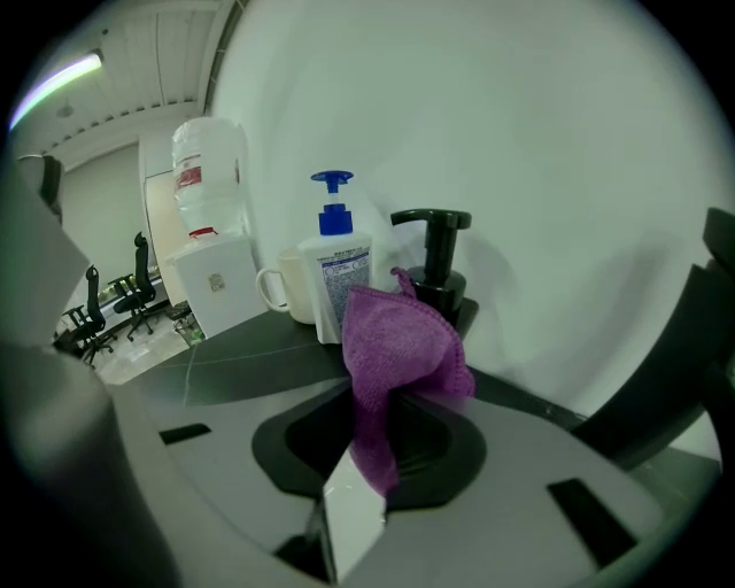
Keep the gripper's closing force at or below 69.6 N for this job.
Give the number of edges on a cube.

12

Find the real distance, not the image one, between the black pump soap dispenser at (436, 258) and the cream mug at (287, 287). Measure in cm.

17.2cm

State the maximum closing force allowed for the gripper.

The maximum closing force allowed is 69.6 N.

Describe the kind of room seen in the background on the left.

an office-like room

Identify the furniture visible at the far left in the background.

black office chairs

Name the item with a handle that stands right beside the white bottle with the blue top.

a cream mug

From the camera, how far is the blue pump at (334, 221) in cm?

14.3cm

